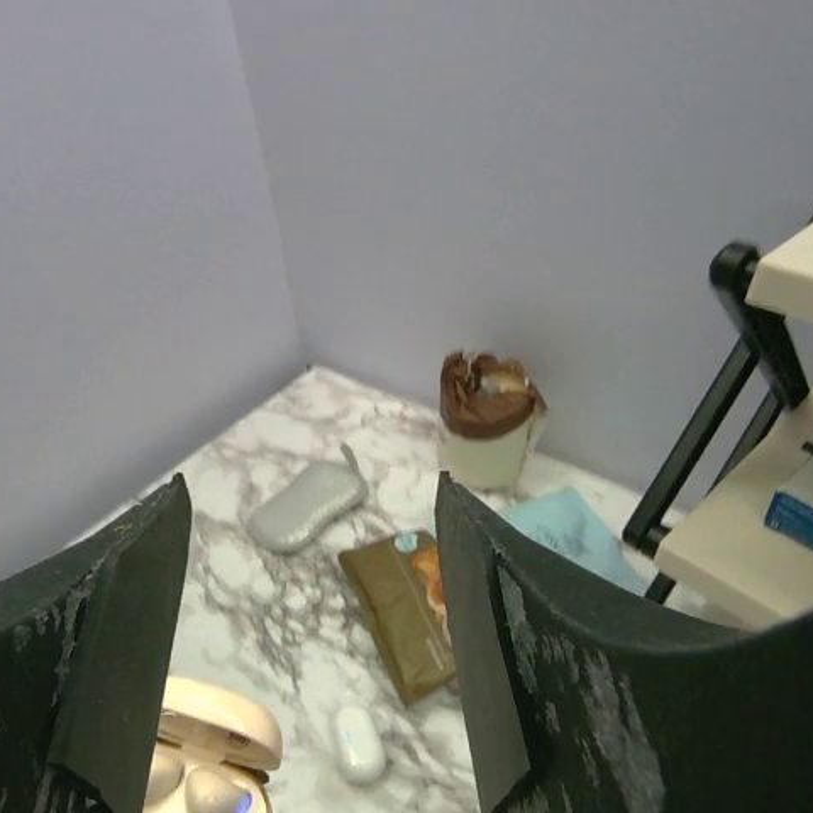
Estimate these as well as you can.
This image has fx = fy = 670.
**Please report the distance between the fingertips and the charging case at column 210, row 727. I need it in centimeters. Digits only.**
9.4

